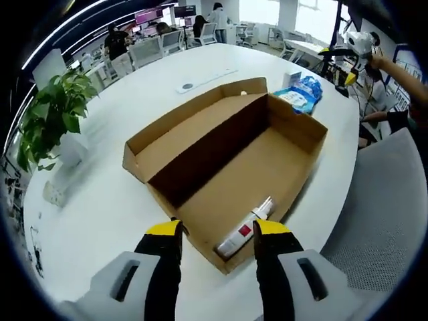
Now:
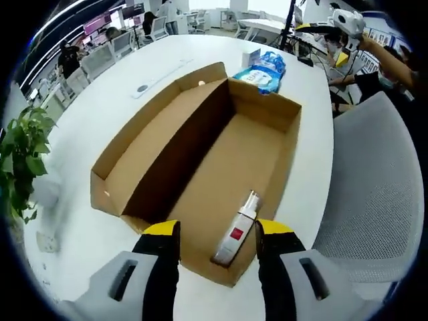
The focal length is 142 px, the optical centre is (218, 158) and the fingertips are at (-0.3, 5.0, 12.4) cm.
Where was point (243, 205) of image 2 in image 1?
[257, 207]
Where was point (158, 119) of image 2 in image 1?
[198, 116]
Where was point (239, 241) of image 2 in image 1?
[245, 238]
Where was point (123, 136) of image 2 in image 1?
[162, 123]
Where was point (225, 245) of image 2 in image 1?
[230, 239]
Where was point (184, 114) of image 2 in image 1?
[223, 116]
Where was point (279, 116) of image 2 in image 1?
[307, 136]
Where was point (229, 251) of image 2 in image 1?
[233, 244]
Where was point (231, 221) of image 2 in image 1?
[243, 218]
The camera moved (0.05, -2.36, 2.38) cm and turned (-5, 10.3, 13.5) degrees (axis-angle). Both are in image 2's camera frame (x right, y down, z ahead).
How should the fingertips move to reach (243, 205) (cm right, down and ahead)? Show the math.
Match in image 1: (257, 207)
Lens distortion: small
Corrected for the turn = (257, 207) rotated by (5, -10.3, -13.5) degrees = (238, 185)
Shift in y = 185 - 205 = -20 px
Pixels from centre = 185 - 158 = 27 px
Depth = (focal length * move down - pixels from centre * move ahead) / shift = (142 * (-2.36) - 27 * 2.38) / (-20) = (-335.12 - 64.26) / (-20) = -399.38 / (-20) = 20.0 cm
Right of the camera: about 3.6 cm
Down from the camera: about 6.9 cm
Offset = (right, down, depth) - fingertips = (3.6, 6.9, 20.0) - (-0.3, 5.0, 12.4) = (3.9, 1.9, 7.6) cm
Would the fingertips close on that exact spot? no
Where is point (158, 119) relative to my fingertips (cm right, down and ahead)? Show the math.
Match in image 1: (198, 116)
Lens distortion: too large to triangulate
Estimated depth: about 26.8 cm
Right of the camera: about -12.4 cm
Down from the camera: about -8.2 cm
Offset = (right, down, depth) - fingertips = (-12.4, -8.2, 26.8) - (-0.3, 5.0, 12.4) = (-12.1, -13.2, 14.4) cm
Would the fingertips close on that exact spot? no
